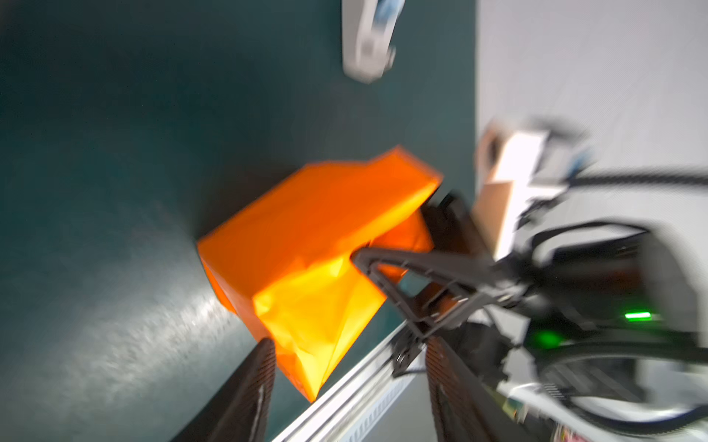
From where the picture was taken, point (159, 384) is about 20.5 centimetres away.
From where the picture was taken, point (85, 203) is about 16.5 centimetres away.
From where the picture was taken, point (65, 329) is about 16.6 centimetres away.
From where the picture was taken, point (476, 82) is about 52.3 centimetres away.
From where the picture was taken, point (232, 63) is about 21.2 centimetres away.
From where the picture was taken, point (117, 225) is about 17.7 centimetres away.
